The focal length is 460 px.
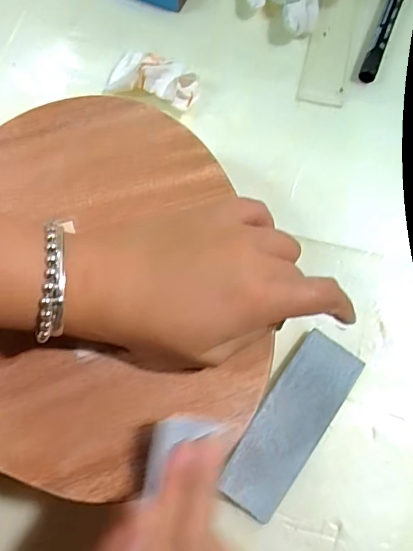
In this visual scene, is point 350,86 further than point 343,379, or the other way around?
point 350,86

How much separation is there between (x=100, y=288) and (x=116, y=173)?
9.2cm

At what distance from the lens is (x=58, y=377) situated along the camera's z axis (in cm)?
24.4

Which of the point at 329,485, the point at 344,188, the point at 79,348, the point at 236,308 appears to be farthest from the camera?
the point at 344,188

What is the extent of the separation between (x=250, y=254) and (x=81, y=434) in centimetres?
12.5

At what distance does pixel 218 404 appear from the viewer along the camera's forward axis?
9.54 inches

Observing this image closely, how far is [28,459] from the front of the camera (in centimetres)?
23.4

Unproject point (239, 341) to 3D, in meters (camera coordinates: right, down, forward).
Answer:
(0.016, 0.032, 0.226)

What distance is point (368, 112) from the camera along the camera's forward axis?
0.374 meters

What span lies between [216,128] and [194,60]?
0.222 ft

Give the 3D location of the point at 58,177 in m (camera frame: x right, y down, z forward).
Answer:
(-0.089, -0.059, 0.273)

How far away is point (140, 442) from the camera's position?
0.777ft

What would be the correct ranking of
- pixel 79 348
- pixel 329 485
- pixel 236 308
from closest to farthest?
1. pixel 236 308
2. pixel 79 348
3. pixel 329 485

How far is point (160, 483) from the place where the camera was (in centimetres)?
21.9

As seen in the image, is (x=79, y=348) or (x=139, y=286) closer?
(x=139, y=286)

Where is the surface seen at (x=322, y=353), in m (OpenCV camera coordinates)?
(0.079, 0.053, 0.318)

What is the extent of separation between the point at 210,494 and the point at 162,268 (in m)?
0.109

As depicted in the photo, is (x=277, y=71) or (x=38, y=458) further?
(x=277, y=71)

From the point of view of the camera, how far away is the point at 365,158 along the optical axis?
36.4cm

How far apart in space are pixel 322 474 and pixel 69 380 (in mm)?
174

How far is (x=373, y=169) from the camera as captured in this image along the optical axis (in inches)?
14.19

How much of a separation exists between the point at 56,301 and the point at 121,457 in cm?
9.0

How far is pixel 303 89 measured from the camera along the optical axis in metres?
0.381
